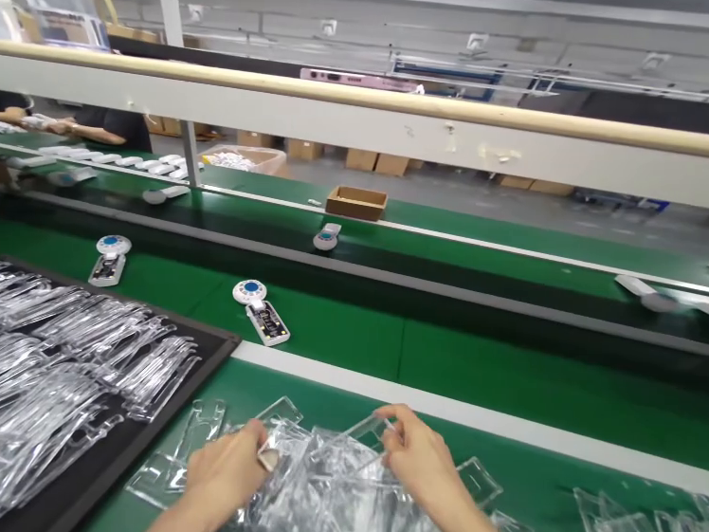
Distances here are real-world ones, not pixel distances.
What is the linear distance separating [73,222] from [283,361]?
91.9 centimetres

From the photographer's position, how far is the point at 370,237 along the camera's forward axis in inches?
38.43

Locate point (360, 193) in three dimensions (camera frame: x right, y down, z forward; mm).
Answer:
(23, -388, 1161)

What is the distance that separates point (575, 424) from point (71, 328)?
0.826 meters

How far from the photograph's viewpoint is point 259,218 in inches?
40.82

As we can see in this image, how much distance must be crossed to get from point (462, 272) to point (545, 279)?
0.823 feet

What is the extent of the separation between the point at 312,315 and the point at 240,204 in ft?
2.475

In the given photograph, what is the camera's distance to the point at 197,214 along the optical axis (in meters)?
1.101

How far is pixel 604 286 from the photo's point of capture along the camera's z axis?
996mm

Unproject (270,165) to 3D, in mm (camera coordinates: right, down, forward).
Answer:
(-470, -749, 1543)

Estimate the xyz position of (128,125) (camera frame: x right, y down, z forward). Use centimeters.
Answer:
(-113.7, -93.5, 128.5)

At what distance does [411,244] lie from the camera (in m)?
0.984

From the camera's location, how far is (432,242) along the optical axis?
3.255 ft

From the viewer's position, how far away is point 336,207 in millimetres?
1019

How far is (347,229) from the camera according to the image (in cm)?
98.7

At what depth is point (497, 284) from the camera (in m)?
0.965
